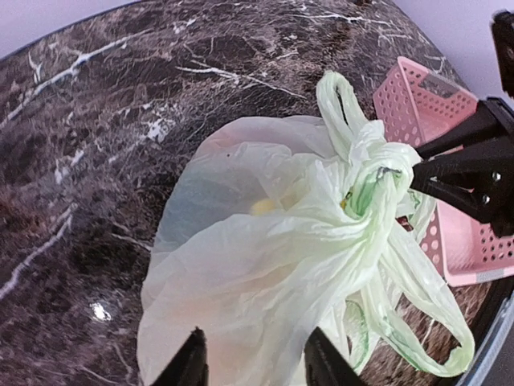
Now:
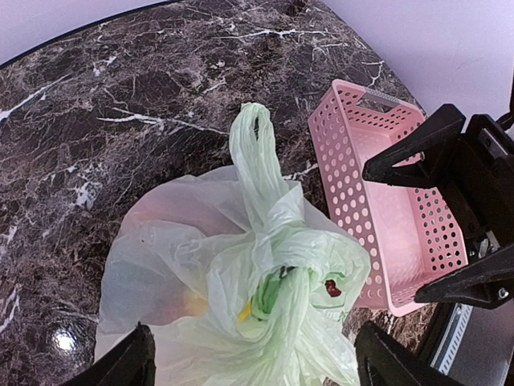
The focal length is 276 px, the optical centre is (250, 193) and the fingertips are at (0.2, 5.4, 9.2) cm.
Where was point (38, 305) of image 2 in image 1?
[90, 226]
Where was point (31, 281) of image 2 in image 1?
[88, 202]
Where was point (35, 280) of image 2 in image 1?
[93, 201]
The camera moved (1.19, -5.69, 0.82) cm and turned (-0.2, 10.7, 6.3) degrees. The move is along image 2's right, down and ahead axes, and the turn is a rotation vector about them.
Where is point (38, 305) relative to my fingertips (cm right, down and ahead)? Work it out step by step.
Same point in image 1: (90, 226)
Lens distortion: too large to triangulate
Depth by eye ≈ 19.3 cm
Right of the camera ≈ -20.2 cm
Down from the camera ≈ 10.6 cm
Offset = (right, down, depth) − fingertips = (-20.2, 10.6, 19.3) − (0.2, 5.4, 9.2) = (-20.4, 5.2, 10.1) cm
Between the fingers? no
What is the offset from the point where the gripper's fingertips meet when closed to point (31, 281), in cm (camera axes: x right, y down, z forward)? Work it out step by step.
Same point in image 1: (88, 202)
Lens distortion: too large to triangulate
Depth by eye ≈ 19.8 cm
Right of the camera ≈ -21.0 cm
Down from the camera ≈ 8.5 cm
Offset = (right, down, depth) − fingertips = (-21.0, 8.5, 19.8) − (0.2, 5.4, 9.2) = (-21.2, 3.1, 10.6) cm
Between the fingers? no
